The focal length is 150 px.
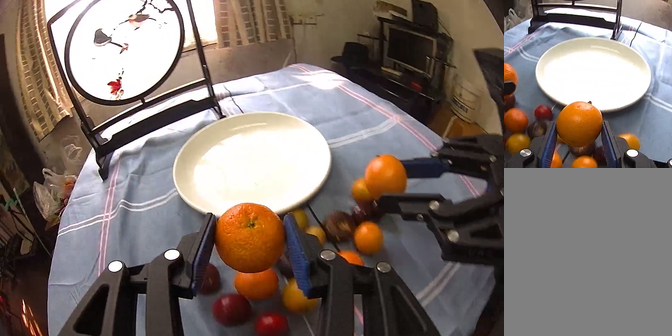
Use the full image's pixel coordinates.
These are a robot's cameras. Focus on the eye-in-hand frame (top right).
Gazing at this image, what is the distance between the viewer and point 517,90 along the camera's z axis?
0.30m

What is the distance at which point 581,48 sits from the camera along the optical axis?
403mm

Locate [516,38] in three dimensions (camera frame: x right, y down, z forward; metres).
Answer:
(-0.270, -0.175, 0.494)

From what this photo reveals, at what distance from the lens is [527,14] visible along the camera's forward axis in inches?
45.39

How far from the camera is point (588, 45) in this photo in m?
0.41

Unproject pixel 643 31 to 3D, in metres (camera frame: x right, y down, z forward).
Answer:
(0.232, -0.222, 0.553)

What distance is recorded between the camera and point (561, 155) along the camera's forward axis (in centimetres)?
20.1

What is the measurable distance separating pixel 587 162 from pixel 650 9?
114.1 cm

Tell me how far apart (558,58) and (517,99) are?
0.491ft

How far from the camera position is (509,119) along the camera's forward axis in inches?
8.17

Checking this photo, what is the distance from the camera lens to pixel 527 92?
11.66 inches

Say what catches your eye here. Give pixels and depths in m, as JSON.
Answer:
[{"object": "plate", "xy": [541, 81], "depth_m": 0.278}]

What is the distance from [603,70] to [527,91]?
0.18 meters

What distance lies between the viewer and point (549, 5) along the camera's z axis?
1.668 ft

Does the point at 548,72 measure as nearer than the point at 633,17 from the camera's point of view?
Yes

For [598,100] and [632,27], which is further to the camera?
[632,27]

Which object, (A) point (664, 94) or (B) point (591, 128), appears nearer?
(B) point (591, 128)

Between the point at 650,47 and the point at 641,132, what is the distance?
0.33m
